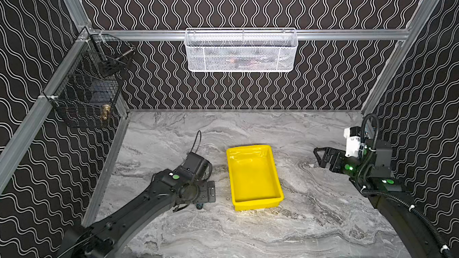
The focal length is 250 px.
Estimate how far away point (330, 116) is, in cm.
121.1
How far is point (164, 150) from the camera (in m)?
1.093
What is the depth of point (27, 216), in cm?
68.7
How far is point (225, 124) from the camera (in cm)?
118.3
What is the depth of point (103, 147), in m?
1.093
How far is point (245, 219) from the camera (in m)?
0.899
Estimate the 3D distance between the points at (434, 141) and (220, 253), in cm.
79.3
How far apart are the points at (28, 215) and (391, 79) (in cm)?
137.2
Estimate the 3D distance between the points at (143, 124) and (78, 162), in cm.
34.1
